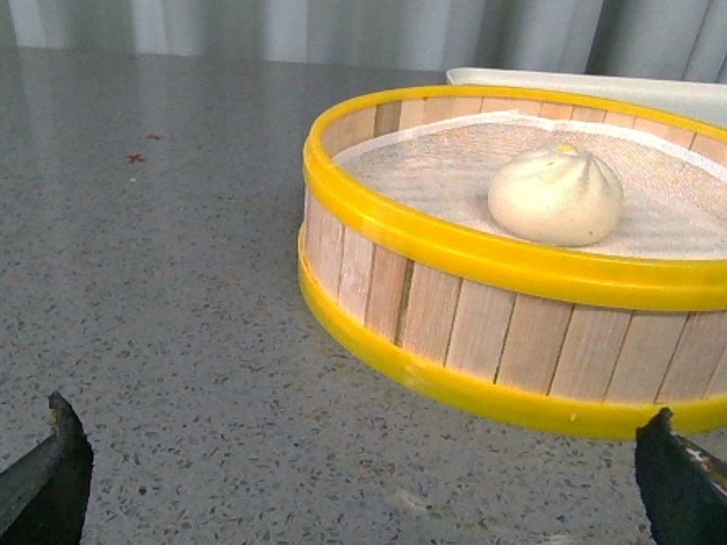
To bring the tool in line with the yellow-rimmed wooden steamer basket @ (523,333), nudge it right.
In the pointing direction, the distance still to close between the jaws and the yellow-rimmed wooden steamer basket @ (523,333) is 4 inches.
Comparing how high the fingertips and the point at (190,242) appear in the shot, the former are lower.
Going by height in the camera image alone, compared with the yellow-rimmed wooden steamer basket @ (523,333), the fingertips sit lower.
